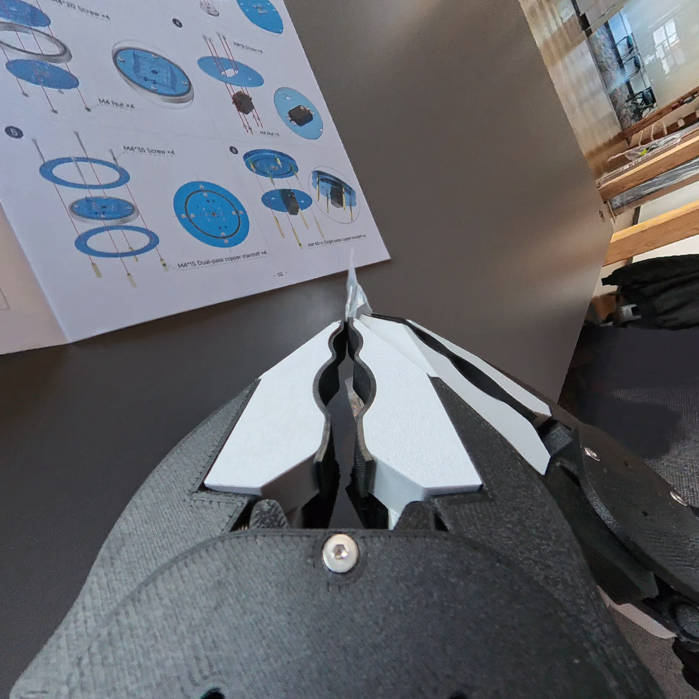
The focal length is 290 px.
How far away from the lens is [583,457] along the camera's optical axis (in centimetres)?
11.2

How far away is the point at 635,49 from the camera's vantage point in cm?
487.0

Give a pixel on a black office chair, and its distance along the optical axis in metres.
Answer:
[658,291], 2.081 metres

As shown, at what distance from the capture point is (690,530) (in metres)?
0.105

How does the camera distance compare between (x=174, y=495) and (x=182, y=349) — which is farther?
(x=182, y=349)

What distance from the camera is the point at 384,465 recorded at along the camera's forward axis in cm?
6.8

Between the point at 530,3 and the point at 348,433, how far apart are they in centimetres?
670.6

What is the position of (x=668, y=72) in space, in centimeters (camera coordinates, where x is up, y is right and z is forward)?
(450.6, 519.3, 476.7)

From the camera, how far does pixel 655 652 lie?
238 mm

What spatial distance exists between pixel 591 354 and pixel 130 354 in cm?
73.7

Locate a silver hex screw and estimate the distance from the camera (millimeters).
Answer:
(340, 552), 53 millimeters

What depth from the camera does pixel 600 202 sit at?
76.9cm

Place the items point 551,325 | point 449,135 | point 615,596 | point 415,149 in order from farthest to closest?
point 551,325, point 449,135, point 415,149, point 615,596

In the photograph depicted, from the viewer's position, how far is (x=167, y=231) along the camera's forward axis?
151 millimetres

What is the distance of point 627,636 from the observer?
249mm

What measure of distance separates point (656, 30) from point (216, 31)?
824.5 centimetres

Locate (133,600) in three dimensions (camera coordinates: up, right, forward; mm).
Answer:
(-39, -33, 45)

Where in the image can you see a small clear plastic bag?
(353,293)

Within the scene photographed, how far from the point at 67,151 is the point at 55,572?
0.569ft

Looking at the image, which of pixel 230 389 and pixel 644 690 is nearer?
pixel 644 690
